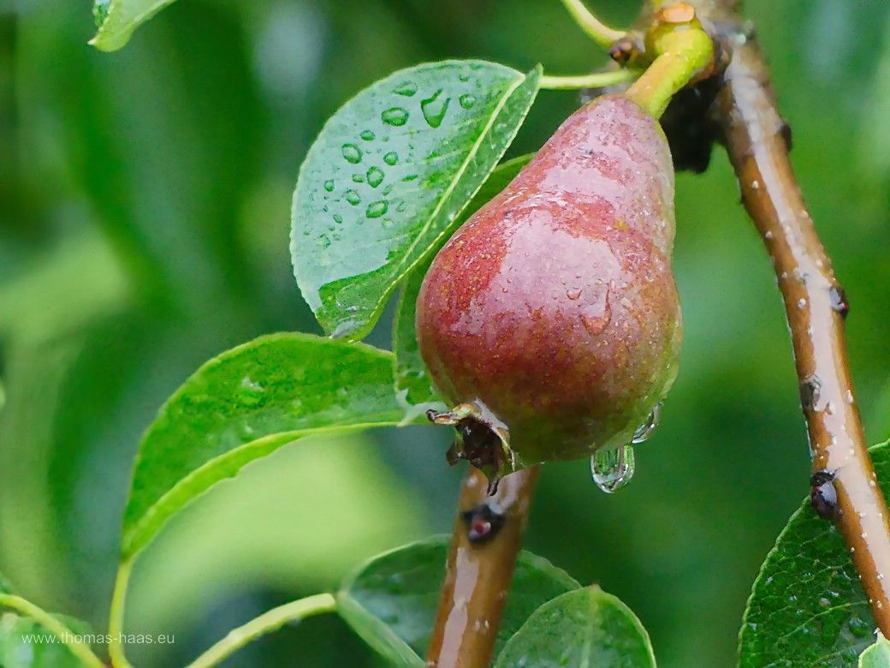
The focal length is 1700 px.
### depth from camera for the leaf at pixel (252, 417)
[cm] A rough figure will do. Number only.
27

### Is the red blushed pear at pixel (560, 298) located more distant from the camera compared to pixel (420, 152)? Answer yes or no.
no

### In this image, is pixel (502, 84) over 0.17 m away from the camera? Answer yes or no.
yes

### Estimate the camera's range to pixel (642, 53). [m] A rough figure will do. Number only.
0.26

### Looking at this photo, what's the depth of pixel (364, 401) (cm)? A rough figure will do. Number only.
27

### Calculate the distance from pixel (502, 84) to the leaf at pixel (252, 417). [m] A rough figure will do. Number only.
0.07

